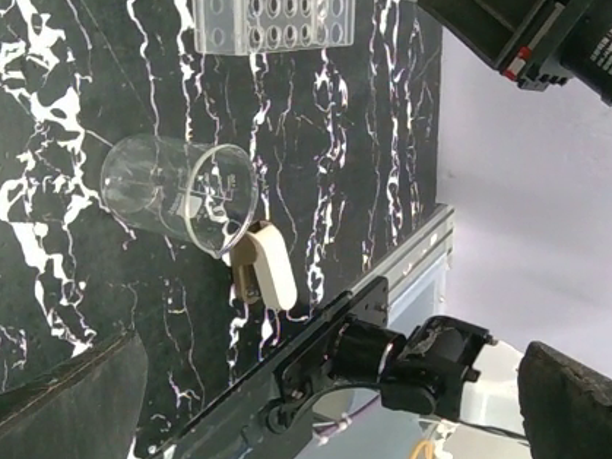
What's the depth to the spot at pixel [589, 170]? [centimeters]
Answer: ~71 cm.
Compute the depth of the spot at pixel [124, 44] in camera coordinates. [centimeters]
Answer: ~35 cm.
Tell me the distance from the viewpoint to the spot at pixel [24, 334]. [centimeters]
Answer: ~33 cm.
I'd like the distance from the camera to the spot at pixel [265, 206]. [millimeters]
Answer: ~489 mm.
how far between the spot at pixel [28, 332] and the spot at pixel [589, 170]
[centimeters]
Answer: ~61 cm.
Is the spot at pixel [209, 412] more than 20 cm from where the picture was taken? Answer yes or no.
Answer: Yes.
